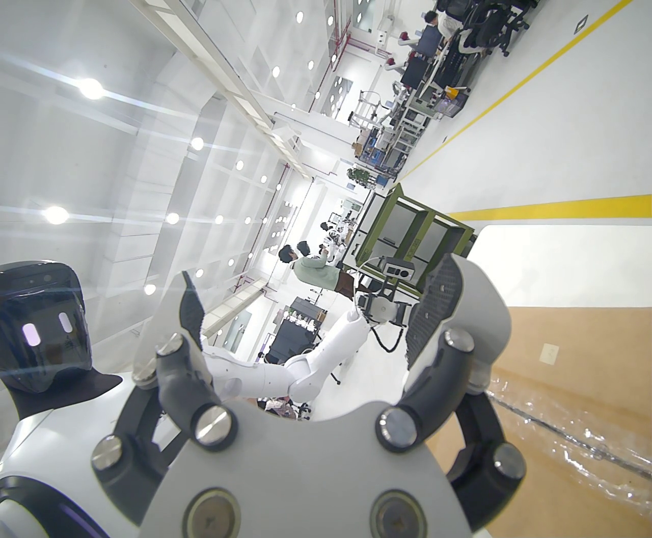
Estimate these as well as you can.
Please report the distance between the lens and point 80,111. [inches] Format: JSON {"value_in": 86.1}
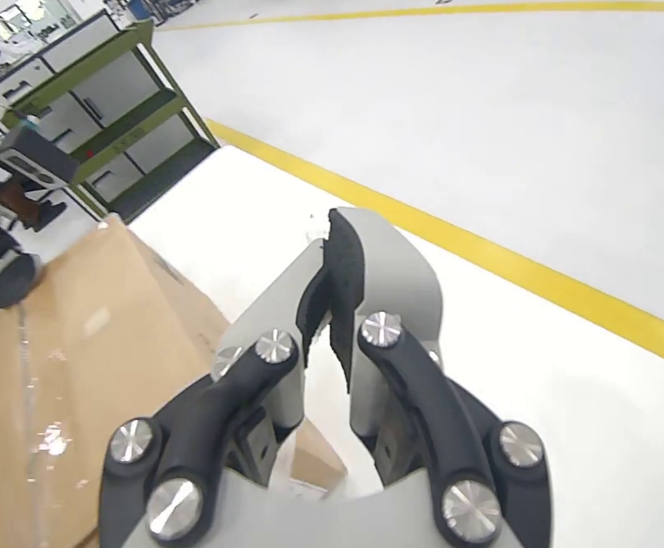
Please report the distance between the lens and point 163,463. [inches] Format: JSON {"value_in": 2.7}
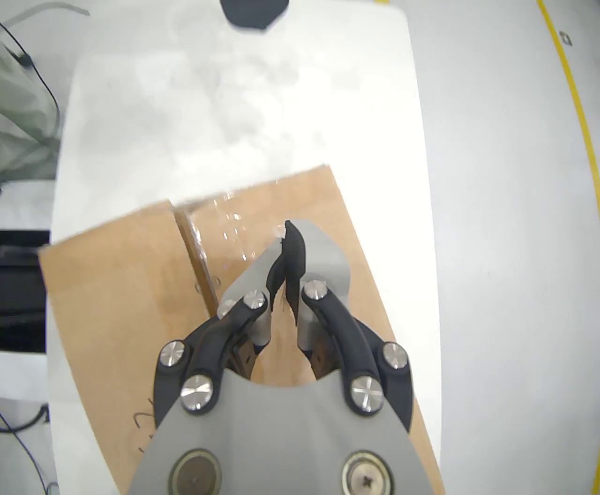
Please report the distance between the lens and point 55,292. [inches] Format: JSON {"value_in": 6.1}
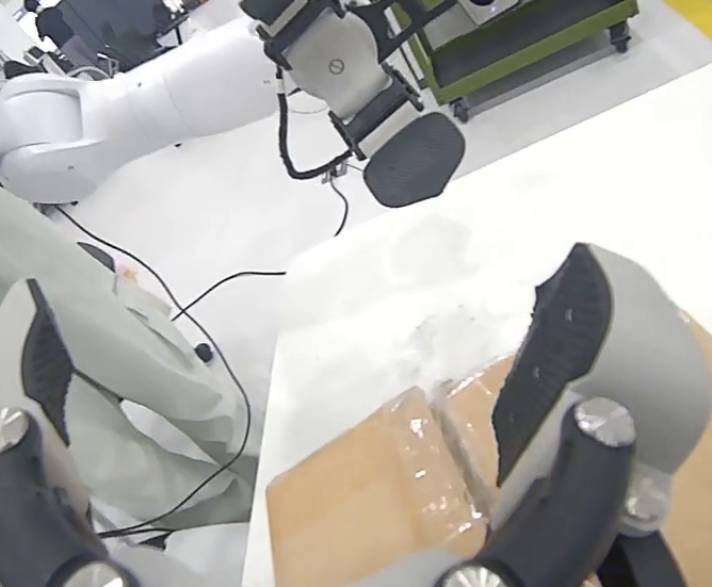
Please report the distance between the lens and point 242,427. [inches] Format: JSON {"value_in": 39.0}
